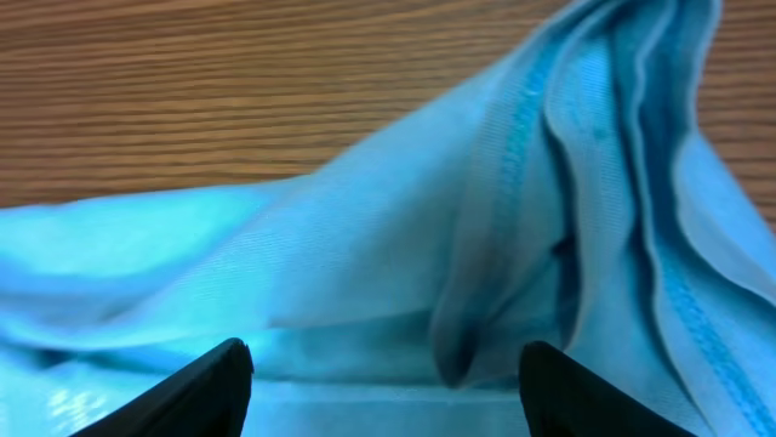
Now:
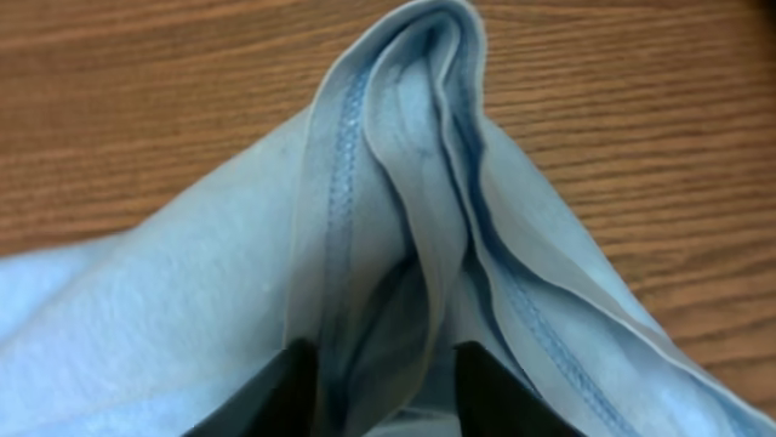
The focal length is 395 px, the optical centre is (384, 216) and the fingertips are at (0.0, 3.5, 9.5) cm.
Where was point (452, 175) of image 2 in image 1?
[630, 159]
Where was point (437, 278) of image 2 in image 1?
[595, 261]
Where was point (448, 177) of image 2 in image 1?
[622, 160]
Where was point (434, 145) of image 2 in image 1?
[610, 124]
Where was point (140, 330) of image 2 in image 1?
[313, 268]
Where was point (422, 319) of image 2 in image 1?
[572, 297]
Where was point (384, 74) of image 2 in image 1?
[576, 47]
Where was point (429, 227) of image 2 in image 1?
[595, 209]
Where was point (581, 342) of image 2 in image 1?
[749, 352]
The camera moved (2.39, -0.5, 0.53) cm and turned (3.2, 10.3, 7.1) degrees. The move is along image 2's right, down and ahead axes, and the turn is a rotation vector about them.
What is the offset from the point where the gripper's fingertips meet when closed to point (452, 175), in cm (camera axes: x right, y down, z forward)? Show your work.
Same point in image 1: (630, 159)
Lens distortion: small
Corrected for the turn = (630, 159) rotated by (-3.2, -10.3, -7.1) degrees = (533, 162)
Parallax in x = 533 − 452 = 81 px
Pixels from centre = 533 − 384 = 149 px
Depth = (focal length × move right − pixels from centre × move ahead) / parallax = (395 × 2.39 − 149 × 0.53) / 81 = (944.05 − 78.97) / 81 = 865.08 / 81 = 10.7 cm
Right of the camera = (x − centre x) × depth / focal length = (452 − 384) × 10.7 / 395 = 1.8 cm
Down from the camera = (y − centre y) × depth / focal length = (175 − 216) × 10.7 / 395 = -1.1 cm
From the fingertips = (right, down, depth) − fingertips = (1.8, -1.1, 10.7) − (0.0, 3.5, 9.5) = (1.8, -4.6, 1.2) cm
Would closing now pinch that exact spot? no
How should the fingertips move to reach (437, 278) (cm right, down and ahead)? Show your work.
Same point in image 1: (595, 261)
Lens distortion: small
Corrected for the turn = (595, 261) rotated by (-3.2, -10.3, -7.1) degrees = (517, 259)
Parallax in x = 517 − 437 = 80 px
Pixels from centre = 517 − 384 = 133 px
Depth = (focal length × move right − pixels from centre × move ahead) / parallax = (395 × 2.39 − 133 × 0.53) / 80 = (944.05 − 70.49) / 80 = 873.56 / 80 = 10.9 cm
Right of the camera = (x − centre x) × depth / focal length = (437 − 384) × 10.9 / 395 = 1.5 cm
Down from the camera = (y − centre y) × depth / focal length = (278 − 216) × 10.9 / 395 = 1.7 cm
From the fingertips = (right, down, depth) − fingertips = (1.5, 1.7, 10.9) − (0.0, 3.5, 9.5) = (1.5, -1.8, 1.4) cm
Would closing now pinch that exact spot? no
